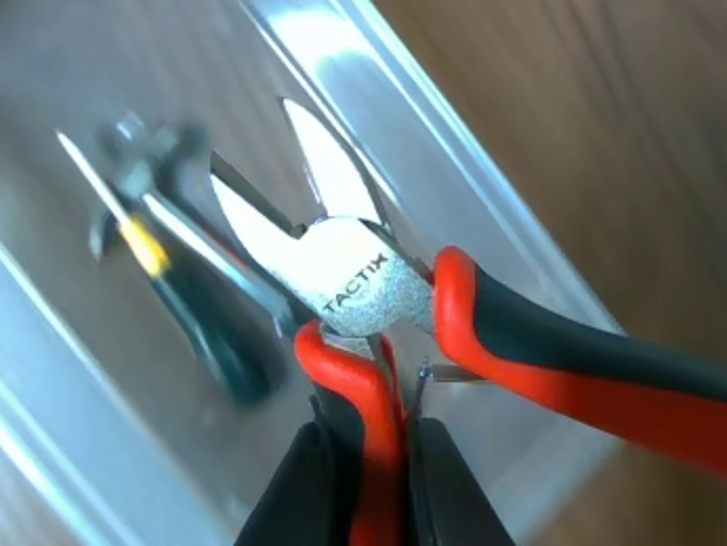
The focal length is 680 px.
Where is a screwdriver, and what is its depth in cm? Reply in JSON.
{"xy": [227, 339], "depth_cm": 32.1}
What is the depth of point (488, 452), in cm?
34.3
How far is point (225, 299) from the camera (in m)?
0.32
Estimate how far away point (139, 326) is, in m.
0.32
